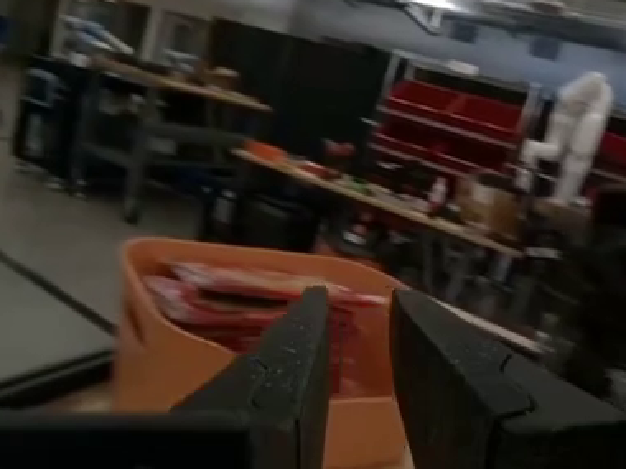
<question>Work out how far the point at 470,241 is from the camera's viewpoint. In feet, please.</question>
<answer>approximately 8.5 ft</answer>
<question>Estimate how far from the lens the point at 269,209 is. In feet, please.</question>
<answer>approximately 9.6 ft</answer>
<question>how far away is the point at 203,74 from the camera in this shot
In feet, please.</question>
<answer>approximately 12.9 ft</answer>
<question>camera to the point at 468,160 distance pls
In feet, please.</question>
<answer>approximately 11.5 ft</answer>
<question>how far apart the point at 468,160 and the point at 203,74
In feet, please.</question>
<answer>approximately 6.6 ft</answer>
<question>Tell me if the point at 106,241 is farther away than the point at 50,326.</question>
<answer>yes</answer>
